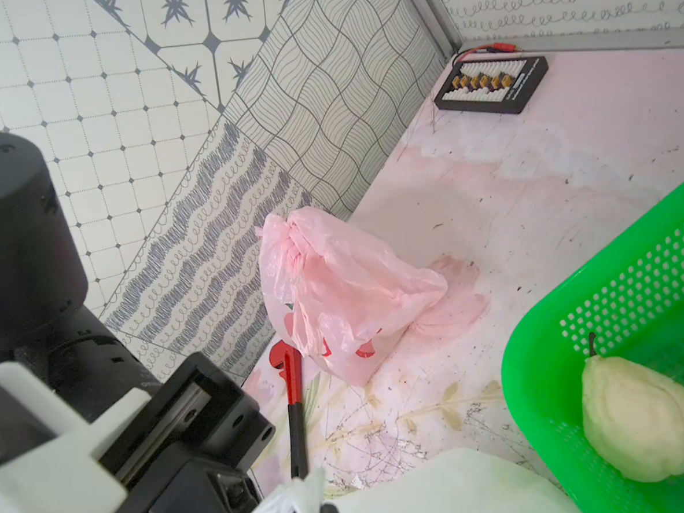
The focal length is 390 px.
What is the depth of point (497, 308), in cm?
43.7
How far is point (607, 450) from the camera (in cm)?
28.6
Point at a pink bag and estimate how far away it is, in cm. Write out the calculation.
Pixel: (346, 294)
Opposite edges: (334, 374), (383, 242)
Span in the image = √((383 − 334)² + (374 − 242)²) = 141 px
Real span ≈ 15.7 cm
Depth = focal length × real span / span in the image = 390 × 15.7 / 141 = 43.4 cm
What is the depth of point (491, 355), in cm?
42.2
